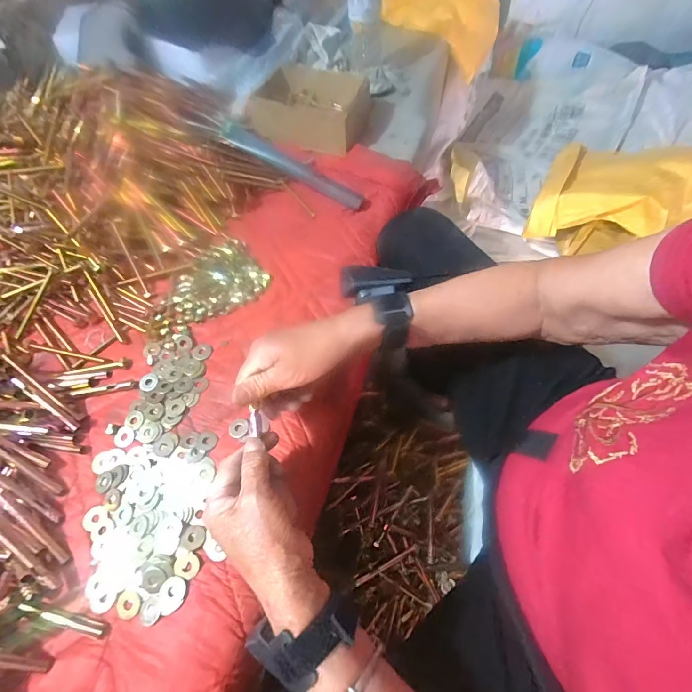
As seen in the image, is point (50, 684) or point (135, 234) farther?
point (135, 234)

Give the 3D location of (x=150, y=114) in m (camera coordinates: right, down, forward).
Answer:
(-0.287, -0.341, 0.551)

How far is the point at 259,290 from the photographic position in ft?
1.655

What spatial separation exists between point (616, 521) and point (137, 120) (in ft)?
2.346

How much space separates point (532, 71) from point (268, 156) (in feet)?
4.682

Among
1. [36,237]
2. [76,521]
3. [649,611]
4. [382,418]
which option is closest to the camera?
[649,611]

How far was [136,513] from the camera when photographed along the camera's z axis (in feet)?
1.195

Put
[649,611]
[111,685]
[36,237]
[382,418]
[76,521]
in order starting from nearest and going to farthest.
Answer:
[649,611] → [111,685] → [76,521] → [36,237] → [382,418]

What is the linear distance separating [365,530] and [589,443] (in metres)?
0.401

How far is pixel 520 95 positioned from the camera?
4.902 feet

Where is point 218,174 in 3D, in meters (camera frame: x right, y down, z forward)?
(-0.196, -0.264, 0.578)

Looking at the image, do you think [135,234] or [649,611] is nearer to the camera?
[649,611]

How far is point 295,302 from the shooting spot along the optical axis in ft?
1.611

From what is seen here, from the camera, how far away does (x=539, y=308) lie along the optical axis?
339 millimetres

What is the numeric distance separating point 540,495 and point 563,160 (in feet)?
3.448

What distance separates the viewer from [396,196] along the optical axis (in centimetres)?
60.2

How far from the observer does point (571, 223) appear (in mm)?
1010

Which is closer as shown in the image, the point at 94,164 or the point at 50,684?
the point at 50,684

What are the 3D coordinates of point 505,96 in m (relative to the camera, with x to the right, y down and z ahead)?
(0.626, -0.980, 1.474)

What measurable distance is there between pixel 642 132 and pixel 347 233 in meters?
1.389

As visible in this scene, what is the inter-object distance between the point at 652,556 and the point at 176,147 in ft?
2.250

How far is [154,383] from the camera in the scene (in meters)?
0.442

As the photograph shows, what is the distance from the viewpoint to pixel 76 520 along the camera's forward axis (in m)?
0.371
